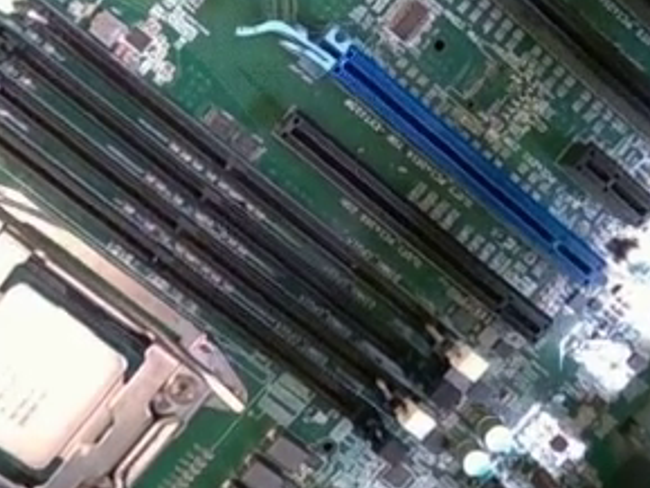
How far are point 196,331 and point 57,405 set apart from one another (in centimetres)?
4.2

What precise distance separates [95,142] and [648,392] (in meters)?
0.169

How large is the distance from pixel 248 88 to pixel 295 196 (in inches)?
1.20

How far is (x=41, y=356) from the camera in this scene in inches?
8.89

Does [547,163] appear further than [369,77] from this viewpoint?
Yes

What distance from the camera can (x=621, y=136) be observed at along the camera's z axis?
0.244 metres

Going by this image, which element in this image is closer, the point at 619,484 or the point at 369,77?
the point at 369,77

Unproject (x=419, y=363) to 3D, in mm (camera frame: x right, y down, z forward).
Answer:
(25, 32, 241)

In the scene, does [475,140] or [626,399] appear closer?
[475,140]

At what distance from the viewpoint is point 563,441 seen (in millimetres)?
260

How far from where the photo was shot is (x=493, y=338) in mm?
249

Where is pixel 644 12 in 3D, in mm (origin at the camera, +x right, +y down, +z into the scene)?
(78, -57, 234)

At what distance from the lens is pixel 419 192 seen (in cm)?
24.0

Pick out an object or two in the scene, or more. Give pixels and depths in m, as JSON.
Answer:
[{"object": "cpu", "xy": [28, 387], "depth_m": 0.227}]

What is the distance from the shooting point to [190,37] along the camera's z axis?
0.731 ft

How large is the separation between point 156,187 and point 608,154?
0.119 metres

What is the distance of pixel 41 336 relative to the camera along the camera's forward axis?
0.225 meters

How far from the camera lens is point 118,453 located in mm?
236
